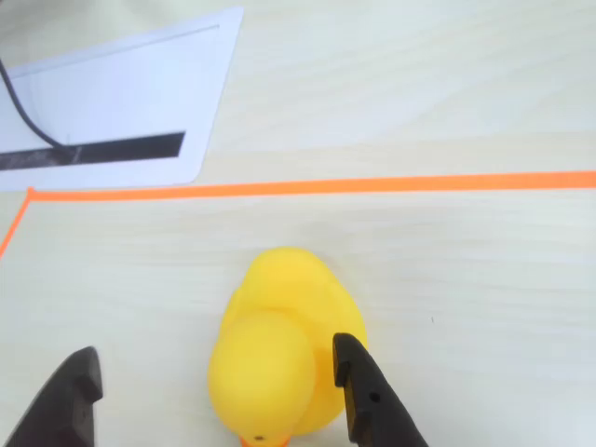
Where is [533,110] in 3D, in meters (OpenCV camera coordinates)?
(0.137, -0.070, 0.168)

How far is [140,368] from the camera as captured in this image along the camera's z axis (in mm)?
180

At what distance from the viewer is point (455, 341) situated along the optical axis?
0.435 feet

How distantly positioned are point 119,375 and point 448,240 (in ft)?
0.61

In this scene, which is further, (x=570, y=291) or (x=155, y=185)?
(x=155, y=185)

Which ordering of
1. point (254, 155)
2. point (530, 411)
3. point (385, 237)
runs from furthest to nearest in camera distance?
point (254, 155)
point (385, 237)
point (530, 411)

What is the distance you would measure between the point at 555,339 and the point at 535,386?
2.0 cm

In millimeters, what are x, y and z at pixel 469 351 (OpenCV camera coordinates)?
(79, 43, 129)

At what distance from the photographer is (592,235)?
0.13 meters

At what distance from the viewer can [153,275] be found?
209 millimetres

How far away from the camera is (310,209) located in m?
0.19

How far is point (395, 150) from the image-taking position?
0.610 feet

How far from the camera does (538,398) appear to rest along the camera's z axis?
0.381 feet

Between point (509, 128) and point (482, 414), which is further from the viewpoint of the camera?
point (509, 128)

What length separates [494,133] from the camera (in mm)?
169

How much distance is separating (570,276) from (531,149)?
0.07 metres

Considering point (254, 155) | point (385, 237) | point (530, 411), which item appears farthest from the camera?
point (254, 155)

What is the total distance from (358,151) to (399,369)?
12.4cm

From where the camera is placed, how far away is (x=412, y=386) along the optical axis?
0.13m

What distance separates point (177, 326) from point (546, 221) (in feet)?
0.62

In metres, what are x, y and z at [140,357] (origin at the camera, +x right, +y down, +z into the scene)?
(-0.075, 0.064, 0.184)

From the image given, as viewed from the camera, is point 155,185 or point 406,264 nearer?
point 406,264

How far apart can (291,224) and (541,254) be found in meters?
0.12
